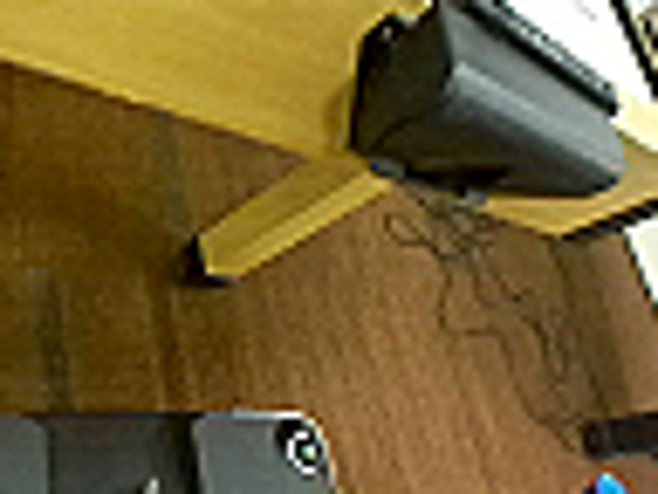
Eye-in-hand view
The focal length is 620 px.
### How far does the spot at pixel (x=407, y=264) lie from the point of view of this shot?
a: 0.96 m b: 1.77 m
b

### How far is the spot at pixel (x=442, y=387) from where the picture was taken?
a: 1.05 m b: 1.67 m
b

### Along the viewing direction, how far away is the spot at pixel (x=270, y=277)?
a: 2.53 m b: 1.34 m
b

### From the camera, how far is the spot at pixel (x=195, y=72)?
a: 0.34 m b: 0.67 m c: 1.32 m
a

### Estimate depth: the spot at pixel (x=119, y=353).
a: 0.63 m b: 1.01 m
b

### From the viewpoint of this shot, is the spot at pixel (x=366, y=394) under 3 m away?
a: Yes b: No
a

